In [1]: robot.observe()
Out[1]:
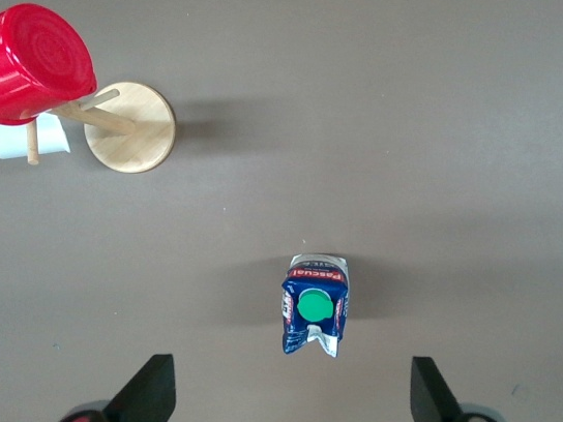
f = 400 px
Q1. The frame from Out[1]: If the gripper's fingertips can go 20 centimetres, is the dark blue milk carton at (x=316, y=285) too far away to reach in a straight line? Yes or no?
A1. yes

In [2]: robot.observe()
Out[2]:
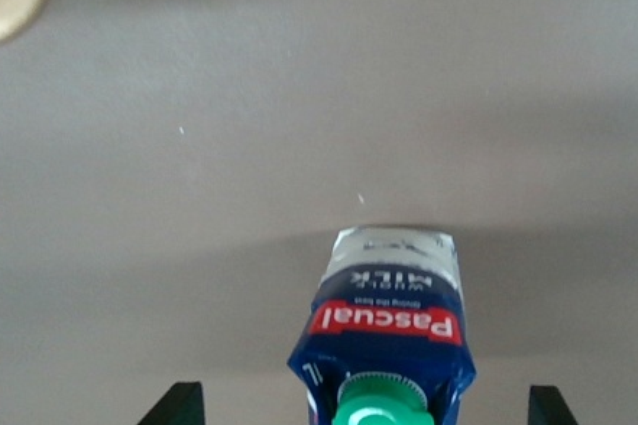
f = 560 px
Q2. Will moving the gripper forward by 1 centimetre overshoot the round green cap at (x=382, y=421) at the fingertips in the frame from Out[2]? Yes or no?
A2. no

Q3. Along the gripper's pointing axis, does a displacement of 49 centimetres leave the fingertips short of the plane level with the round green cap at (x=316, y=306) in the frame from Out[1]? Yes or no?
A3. no

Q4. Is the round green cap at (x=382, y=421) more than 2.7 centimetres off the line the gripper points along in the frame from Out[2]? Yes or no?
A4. no

